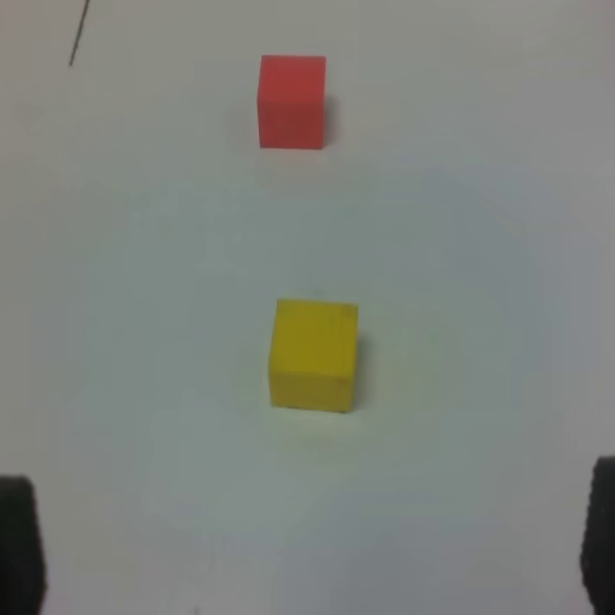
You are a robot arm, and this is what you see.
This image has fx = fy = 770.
left shift needed to align gripper with the yellow cube @ <314, 355>?

nope

To aim at the red cube @ <290, 101>, must I shift up or down in what my camera sees?

up

How far is the yellow cube @ <314, 355> beyond where the jaws currently end, along the gripper axis?

roughly 22.7 cm

What is the remaining forward travel for the fingers to reach the red cube @ <290, 101>?

roughly 38.0 cm

